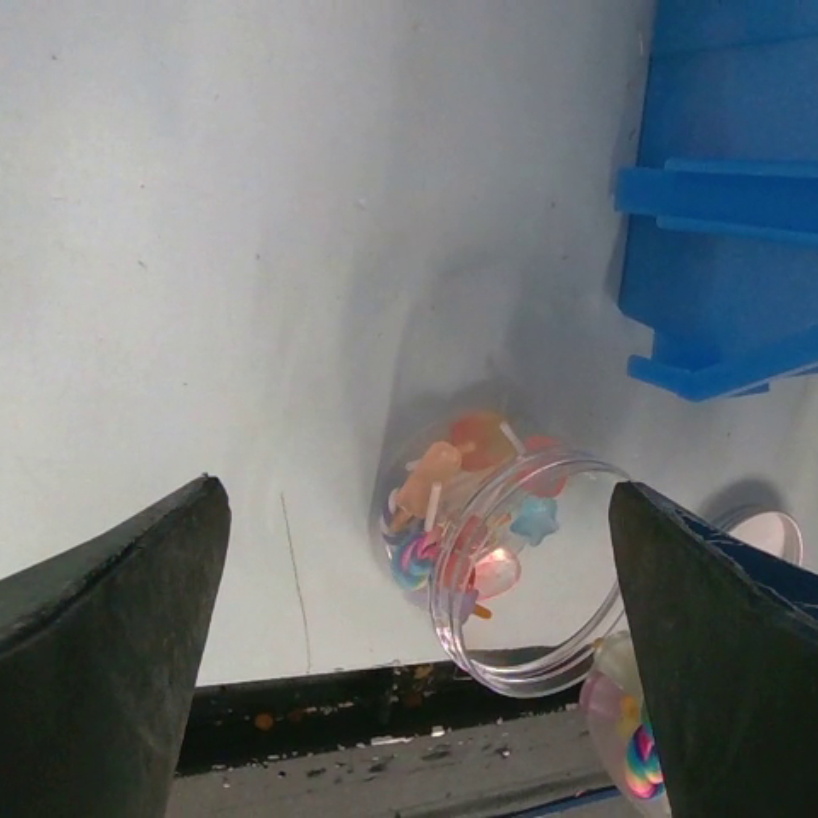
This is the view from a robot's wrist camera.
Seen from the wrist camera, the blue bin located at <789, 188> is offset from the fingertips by 10.4 cm to the right.
